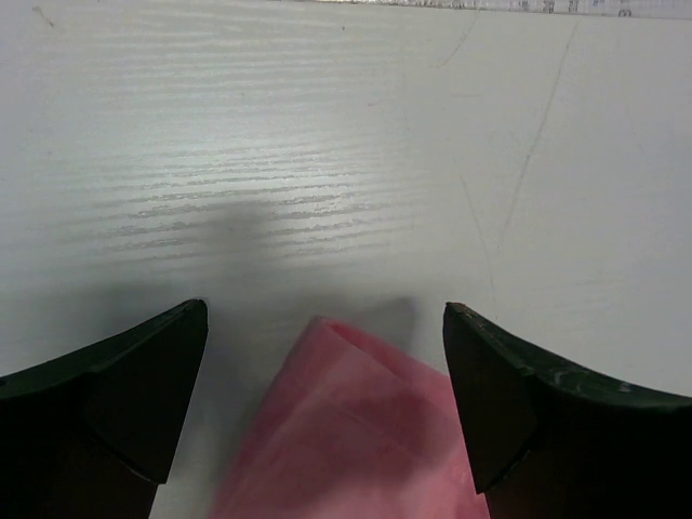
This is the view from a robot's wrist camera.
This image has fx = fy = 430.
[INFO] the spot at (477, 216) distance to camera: 0.17 m
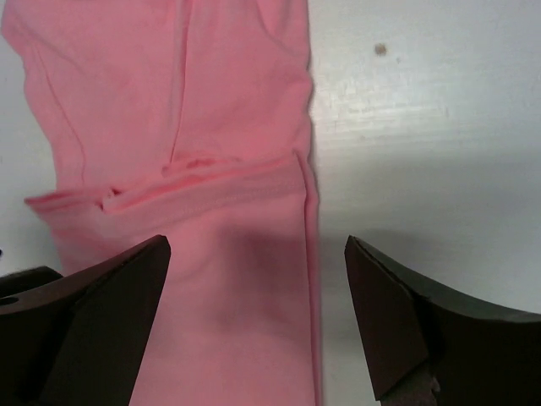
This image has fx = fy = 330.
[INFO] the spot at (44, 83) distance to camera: 0.25 m
